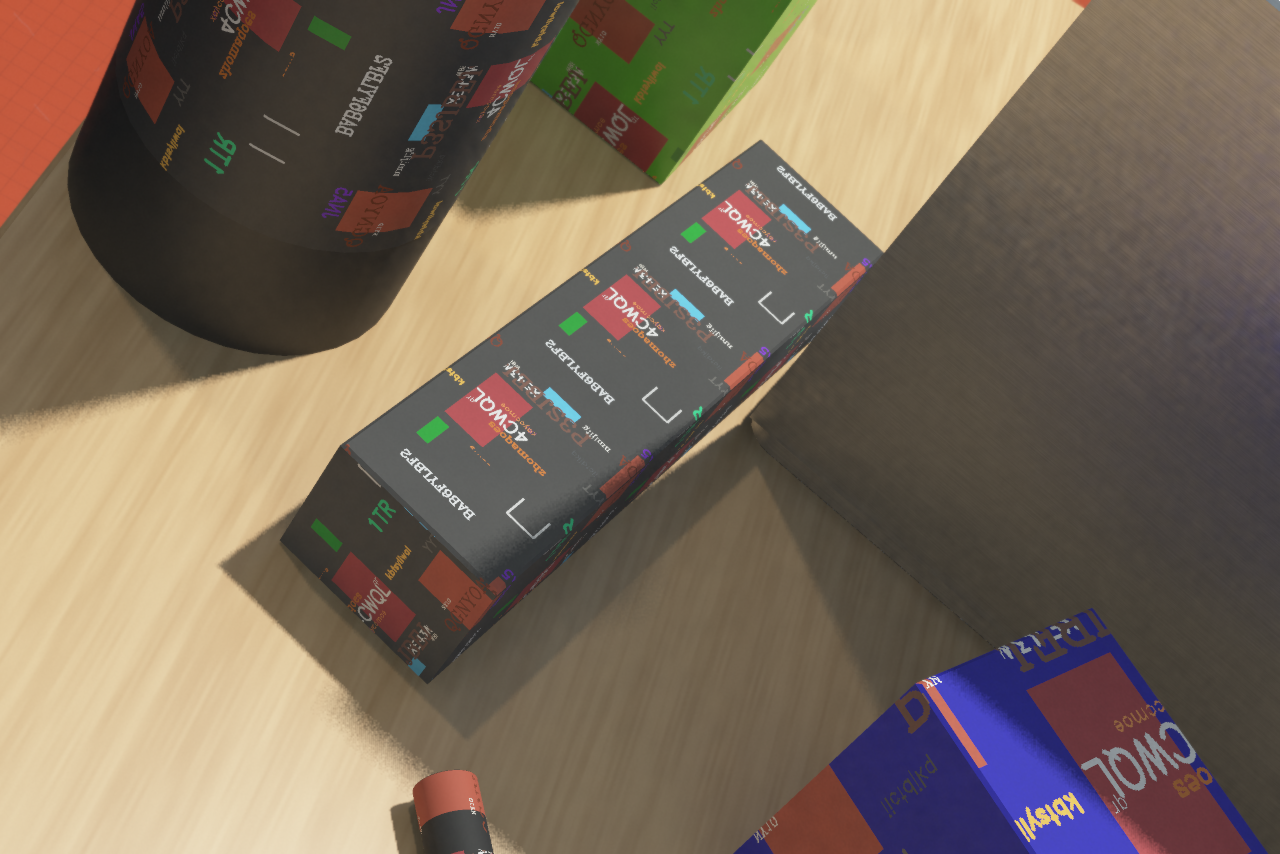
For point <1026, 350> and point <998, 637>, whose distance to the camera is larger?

Point <998, 637>

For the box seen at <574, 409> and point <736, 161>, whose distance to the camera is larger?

Point <736, 161>

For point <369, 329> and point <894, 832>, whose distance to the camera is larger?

Point <369, 329>

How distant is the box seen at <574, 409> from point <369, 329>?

Approx. 0.069 m

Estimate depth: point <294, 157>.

Approx. 0.495 m

